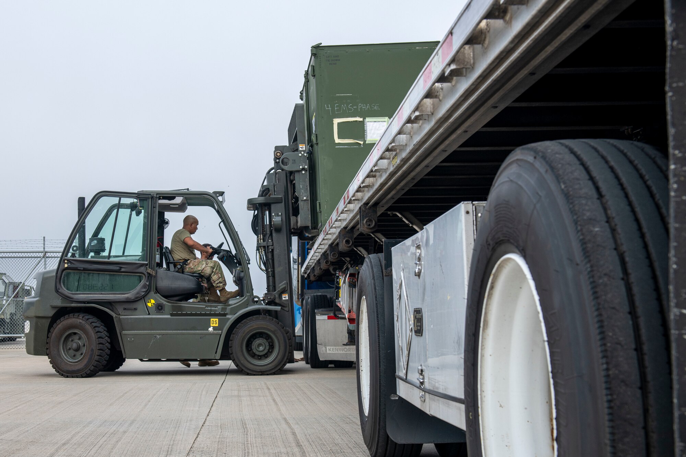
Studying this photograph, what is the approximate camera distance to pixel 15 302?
19484 mm

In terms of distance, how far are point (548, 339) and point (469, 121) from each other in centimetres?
147

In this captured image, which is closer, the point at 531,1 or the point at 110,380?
the point at 531,1

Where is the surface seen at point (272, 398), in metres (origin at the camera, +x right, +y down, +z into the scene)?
(-0.73, 1.75, 7.54)

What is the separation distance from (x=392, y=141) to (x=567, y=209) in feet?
7.54

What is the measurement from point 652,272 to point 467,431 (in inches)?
39.5

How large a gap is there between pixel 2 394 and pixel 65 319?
2.20m

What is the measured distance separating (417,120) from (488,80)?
923mm

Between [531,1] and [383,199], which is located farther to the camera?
[383,199]

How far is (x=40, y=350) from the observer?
1024 cm

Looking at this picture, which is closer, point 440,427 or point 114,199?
point 440,427

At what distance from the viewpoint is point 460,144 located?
332cm

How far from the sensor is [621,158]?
1.69 m

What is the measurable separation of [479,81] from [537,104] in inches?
18.9

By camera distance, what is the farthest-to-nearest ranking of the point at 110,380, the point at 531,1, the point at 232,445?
the point at 110,380, the point at 232,445, the point at 531,1

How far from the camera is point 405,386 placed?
11.9ft

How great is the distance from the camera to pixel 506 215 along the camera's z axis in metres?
1.91

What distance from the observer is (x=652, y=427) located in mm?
1337

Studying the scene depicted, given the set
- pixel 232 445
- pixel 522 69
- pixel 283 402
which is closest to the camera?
pixel 522 69

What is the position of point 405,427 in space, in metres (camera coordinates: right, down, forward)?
(0.34, 1.08, 3.96)

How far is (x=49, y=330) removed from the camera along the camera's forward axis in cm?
1030

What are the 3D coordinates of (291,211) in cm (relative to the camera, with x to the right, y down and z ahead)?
(-81, -27, 1150)

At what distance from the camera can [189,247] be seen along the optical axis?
10.8 meters
